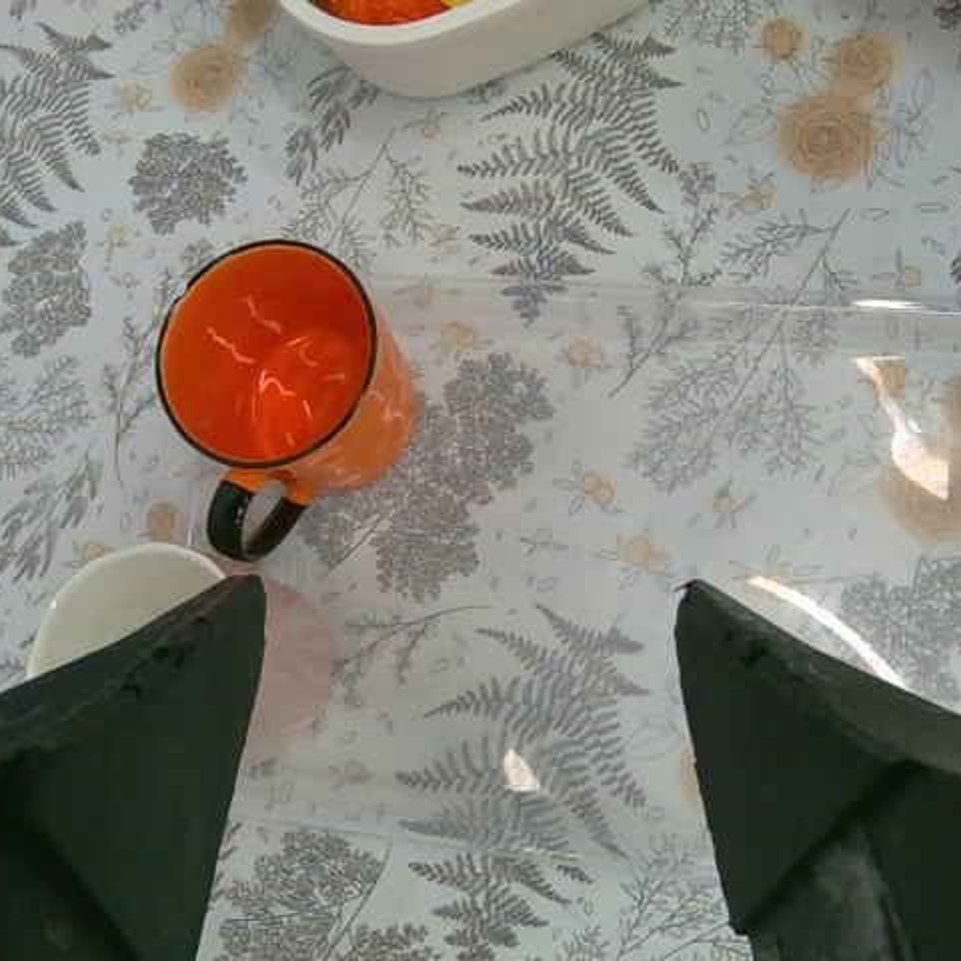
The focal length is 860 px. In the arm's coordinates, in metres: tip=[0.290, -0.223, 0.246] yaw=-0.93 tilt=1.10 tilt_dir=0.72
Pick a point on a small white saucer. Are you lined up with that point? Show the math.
Small white saucer: at (115, 601)
Spot straight below the gripper: (546, 650)
Error right in the picture ≈ -0.140 m
Error up in the picture ≈ 0.011 m
Picture right, in the arm's axes = (cos(yaw), sin(yaw)) = (cos(-0.93), sin(-0.93)) = (0.598, -0.802)
Picture up, in the arm's axes = (-sin(yaw), cos(yaw)) = (0.802, 0.598)
Move = error right * picture right + error up * picture up = -0.140 * (0.598, -0.802) + 0.011 * (0.802, 0.598) = (-0.075, 0.119) m
Goal = tip + move = (0.290, -0.223) + (-0.075, 0.119) = (0.215, -0.104) m
Length of the move = sqrt((-0.075)^2 + 0.119^2) = 0.141 m
Lined up (within 0.02 m)? 0.141 >= 0.02, so no
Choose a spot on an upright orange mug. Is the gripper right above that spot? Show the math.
Upright orange mug: at (275, 381)
Spot straight below the gripper: (546, 650)
Error right in the picture ≈ -0.125 m
Error up in the picture ≈ 0.123 m
Picture right, in the arm's axes = (cos(yaw), sin(yaw)) = (cos(-0.93), sin(-0.93)) = (0.598, -0.802)
Picture up, in the arm's axes = (-sin(yaw), cos(yaw)) = (0.802, 0.598)
Move = error right * picture right + error up * picture up = -0.125 * (0.598, -0.802) + 0.123 * (0.802, 0.598) = (0.024, 0.174) m
Goal = tip + move = (0.290, -0.223) + (0.024, 0.174) = (0.314, -0.049) m
Length of the move = sqrt(0.024^2 + 0.174^2) = 0.176 m
Lined up (within 0.02 m)? 0.176 >= 0.02, so no
